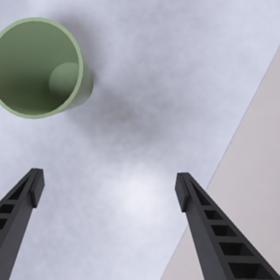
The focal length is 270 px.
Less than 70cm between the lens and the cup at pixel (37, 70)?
Yes.

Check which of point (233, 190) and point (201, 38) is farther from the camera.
Point (233, 190).

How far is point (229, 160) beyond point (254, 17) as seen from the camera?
87.9cm.

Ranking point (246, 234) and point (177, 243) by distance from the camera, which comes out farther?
Point (246, 234).

